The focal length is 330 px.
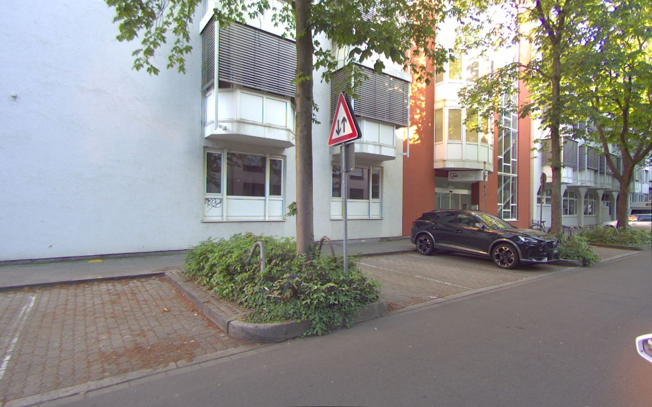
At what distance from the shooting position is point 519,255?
8837 millimetres

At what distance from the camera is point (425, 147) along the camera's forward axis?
1641 centimetres

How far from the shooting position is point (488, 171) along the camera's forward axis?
65.6ft

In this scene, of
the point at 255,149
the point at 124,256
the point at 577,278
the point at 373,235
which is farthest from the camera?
the point at 373,235

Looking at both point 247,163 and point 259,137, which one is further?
point 247,163

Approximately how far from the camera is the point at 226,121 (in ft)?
30.0

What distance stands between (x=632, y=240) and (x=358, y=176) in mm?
12102

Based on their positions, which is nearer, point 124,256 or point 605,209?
point 124,256

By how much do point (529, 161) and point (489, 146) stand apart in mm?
7413

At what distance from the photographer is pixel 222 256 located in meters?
5.49

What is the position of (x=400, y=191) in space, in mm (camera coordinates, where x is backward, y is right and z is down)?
(-15390, 3337, -652)

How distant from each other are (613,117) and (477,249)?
34.0 ft

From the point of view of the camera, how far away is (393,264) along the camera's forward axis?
9.00 meters

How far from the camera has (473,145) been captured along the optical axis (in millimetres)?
16552

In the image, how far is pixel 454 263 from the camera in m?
9.24

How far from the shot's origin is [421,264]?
8914 millimetres

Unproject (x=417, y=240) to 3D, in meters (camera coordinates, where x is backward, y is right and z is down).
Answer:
(-11.54, 3.06, 1.16)

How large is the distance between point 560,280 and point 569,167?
23959mm

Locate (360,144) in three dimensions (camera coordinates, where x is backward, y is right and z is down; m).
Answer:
(-11.94, 1.15, -2.10)

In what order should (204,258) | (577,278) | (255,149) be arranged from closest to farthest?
(204,258) < (577,278) < (255,149)

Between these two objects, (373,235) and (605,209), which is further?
(605,209)

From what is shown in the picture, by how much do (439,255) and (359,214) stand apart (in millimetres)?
3800

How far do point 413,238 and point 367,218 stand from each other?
254 cm
